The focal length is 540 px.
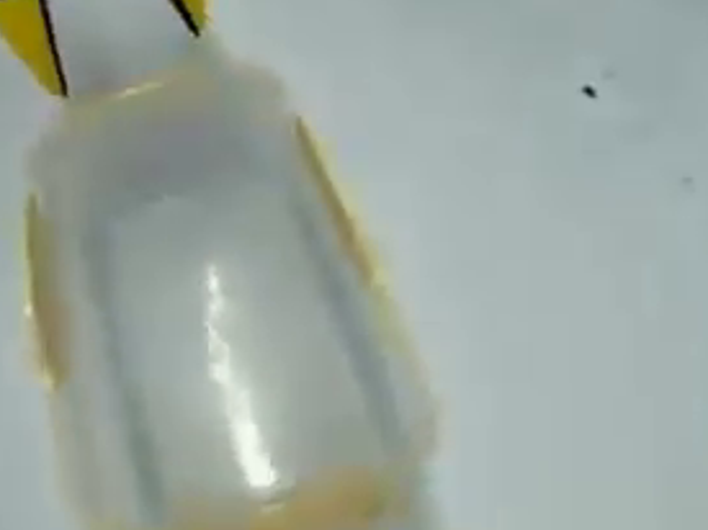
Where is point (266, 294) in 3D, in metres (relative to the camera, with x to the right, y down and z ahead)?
(-0.038, 0.013, 0.238)

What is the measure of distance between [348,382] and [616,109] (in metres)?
0.252

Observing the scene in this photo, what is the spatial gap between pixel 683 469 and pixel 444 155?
0.652ft

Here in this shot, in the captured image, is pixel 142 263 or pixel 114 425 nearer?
pixel 114 425

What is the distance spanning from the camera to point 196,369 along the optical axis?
21.9 cm

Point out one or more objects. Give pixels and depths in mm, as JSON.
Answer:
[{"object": "container", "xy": [209, 340], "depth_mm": 226}]

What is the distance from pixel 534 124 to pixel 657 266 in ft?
0.350

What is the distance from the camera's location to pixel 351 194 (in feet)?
0.877

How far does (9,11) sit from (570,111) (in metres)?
0.301

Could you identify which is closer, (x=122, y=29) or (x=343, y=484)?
(x=343, y=484)

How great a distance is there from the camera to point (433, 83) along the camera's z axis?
313 millimetres

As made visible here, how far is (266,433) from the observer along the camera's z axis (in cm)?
20.8

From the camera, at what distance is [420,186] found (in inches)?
10.75

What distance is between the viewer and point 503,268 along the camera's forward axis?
0.252 meters

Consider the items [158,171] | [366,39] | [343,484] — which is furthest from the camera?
[366,39]

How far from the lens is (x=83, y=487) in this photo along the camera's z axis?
0.189 metres

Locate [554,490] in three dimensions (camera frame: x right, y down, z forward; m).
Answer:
(0.087, 0.091, 0.203)

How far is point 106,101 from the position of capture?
29.5 centimetres
